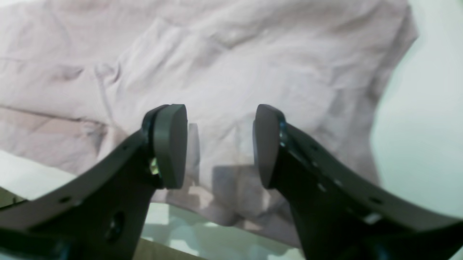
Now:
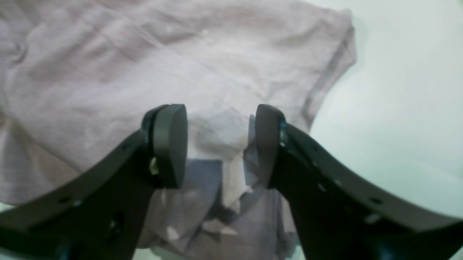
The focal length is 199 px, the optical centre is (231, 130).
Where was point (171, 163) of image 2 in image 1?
on the gripper
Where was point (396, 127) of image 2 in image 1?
[386, 101]
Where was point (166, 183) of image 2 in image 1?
on the gripper
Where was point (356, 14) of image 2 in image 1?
out of view
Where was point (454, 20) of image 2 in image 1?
out of view
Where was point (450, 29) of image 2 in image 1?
out of view
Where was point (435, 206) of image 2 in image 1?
[438, 181]
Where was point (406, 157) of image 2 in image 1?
[400, 131]
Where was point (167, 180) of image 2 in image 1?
on the gripper
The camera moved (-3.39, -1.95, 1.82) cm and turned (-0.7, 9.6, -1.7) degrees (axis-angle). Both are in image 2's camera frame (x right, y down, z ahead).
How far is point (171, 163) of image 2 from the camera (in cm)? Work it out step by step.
Same point in image 1: it moves with the camera, so can't triangulate
Depth by eye: about 8.2 cm
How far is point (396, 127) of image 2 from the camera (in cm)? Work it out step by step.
Same point in image 1: (386, 101)
Lens distortion: small
Without the rotation = (386, 101) rotated by (0.7, -9.6, 1.7) degrees = (339, 105)
Disparity in x = 339 - 396 = -57 px
Pixels from centre = 339 - 231 = 108 px
Depth = (focal length * move right - pixels from centre * move ahead) / disparity = (199 * (-3.39) - 108 * 1.82) / (-57) = (-674.61 - 196.56) / (-57) = -871.17 / (-57) = 15.3 cm
